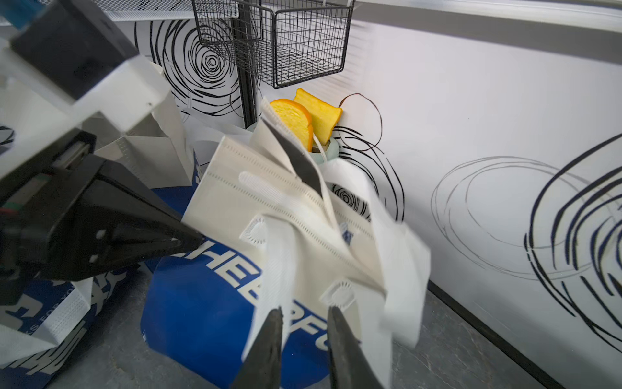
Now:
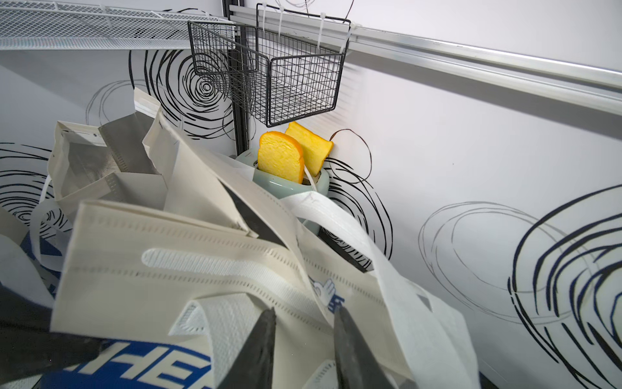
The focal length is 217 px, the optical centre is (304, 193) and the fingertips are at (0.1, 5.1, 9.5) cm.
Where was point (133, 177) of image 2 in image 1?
[141, 140]
